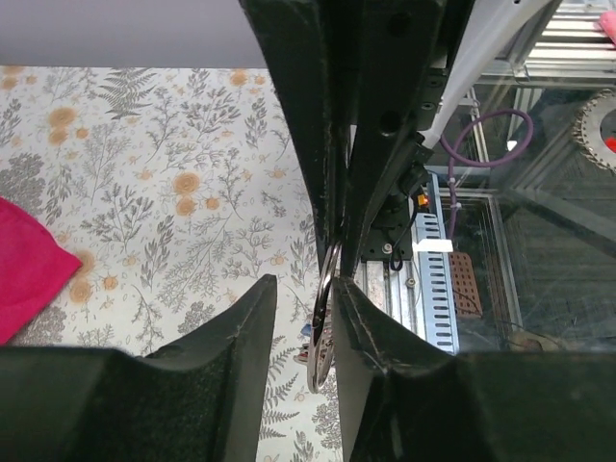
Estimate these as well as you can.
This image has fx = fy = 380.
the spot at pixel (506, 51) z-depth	66 cm
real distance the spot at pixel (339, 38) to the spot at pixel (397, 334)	9 cm
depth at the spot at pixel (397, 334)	9 cm
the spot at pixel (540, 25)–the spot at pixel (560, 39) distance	13 cm
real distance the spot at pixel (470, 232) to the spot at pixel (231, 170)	36 cm
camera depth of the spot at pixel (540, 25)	60 cm
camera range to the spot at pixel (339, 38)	11 cm
